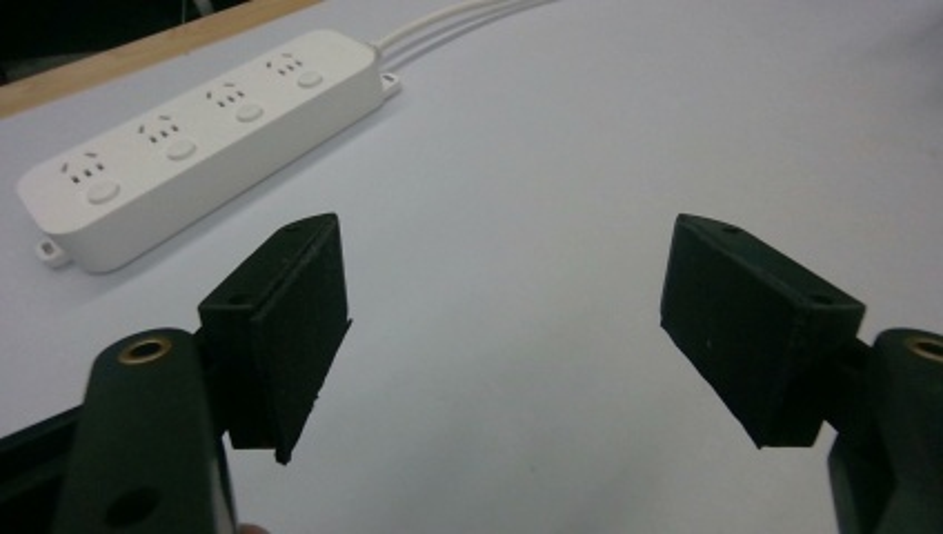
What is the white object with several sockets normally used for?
It is used to supply electricity to several devices from one outlet.
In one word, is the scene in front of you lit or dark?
Lit
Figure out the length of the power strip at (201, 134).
196 millimetres.
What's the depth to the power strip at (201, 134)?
263 millimetres.
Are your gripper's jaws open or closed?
Open
